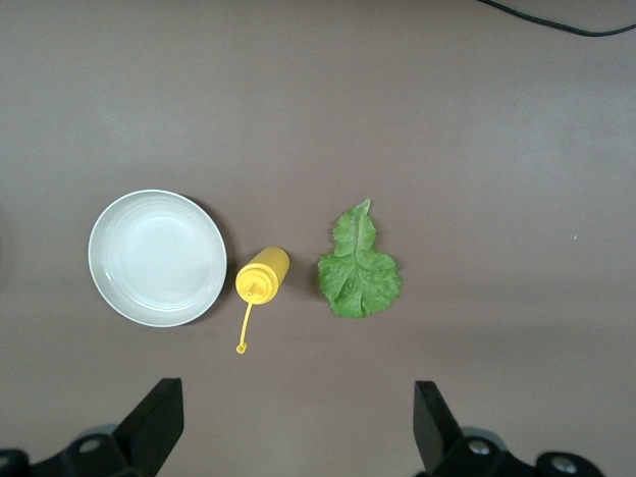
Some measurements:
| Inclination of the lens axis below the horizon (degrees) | 82 |
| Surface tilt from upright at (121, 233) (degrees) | 73 |
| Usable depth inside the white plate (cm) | 1.9 |
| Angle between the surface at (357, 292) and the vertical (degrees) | 85 |
